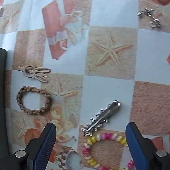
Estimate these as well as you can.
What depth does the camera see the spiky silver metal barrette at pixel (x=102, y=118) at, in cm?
Depth: 17.3 cm.
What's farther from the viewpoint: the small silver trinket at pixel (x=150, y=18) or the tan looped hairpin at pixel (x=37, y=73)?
The tan looped hairpin lies farther out.
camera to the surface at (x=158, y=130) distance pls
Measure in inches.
6.3 in, roughly.
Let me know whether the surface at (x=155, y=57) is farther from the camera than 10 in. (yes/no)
No
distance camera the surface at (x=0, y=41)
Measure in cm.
Somewhere near 22.9 cm.
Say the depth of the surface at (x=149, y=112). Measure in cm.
Estimated at 16.3 cm.
